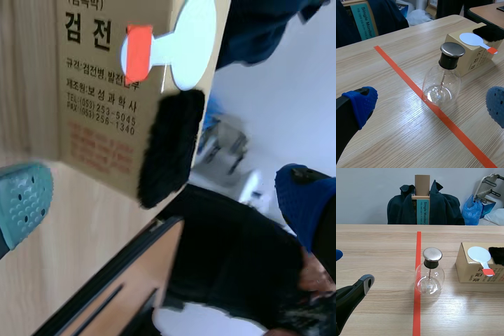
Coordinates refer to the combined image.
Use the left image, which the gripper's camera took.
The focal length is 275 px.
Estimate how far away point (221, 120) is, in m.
2.011
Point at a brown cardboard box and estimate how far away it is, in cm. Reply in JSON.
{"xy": [93, 90], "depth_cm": 21.5}
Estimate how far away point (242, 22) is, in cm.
53.9
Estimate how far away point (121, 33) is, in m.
0.186
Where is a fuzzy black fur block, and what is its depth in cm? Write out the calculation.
Location: (167, 150)
Opposite edges: (157, 204), (182, 91)
Size in the image = √((182 − 157)² + (204 − 91)²) = 116 px
True size ≈ 9.9 cm
Distance = focal length × true size / size in the image = 275 × 9.9 / 116 = 23.5 cm
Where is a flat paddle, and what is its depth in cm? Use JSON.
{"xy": [189, 43], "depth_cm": 19.9}
